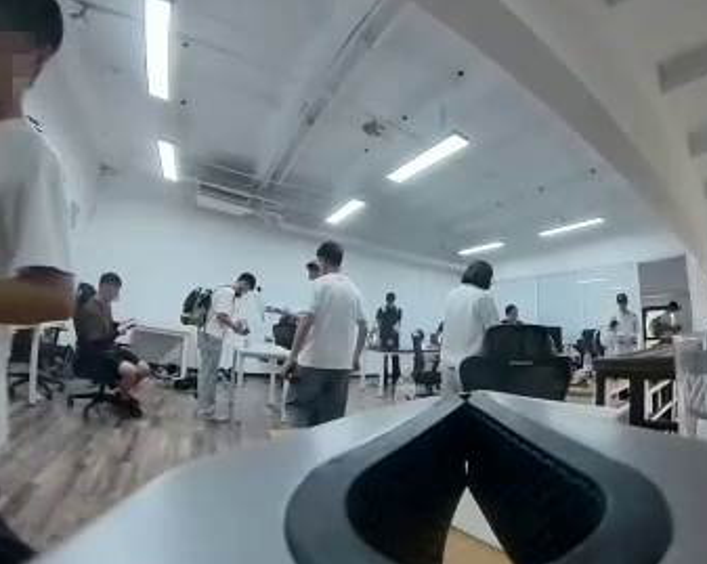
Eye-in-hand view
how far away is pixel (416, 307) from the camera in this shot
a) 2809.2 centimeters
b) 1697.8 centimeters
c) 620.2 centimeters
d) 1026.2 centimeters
c) 620.2 centimeters
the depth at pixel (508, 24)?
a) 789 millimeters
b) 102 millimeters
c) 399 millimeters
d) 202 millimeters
a) 789 millimeters
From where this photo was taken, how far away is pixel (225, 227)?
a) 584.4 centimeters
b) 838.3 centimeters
a) 584.4 centimeters
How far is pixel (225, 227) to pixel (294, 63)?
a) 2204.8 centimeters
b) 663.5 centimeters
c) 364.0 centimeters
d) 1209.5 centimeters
c) 364.0 centimeters
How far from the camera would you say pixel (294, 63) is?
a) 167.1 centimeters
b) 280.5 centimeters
b) 280.5 centimeters
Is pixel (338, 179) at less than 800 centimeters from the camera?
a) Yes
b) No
a) Yes
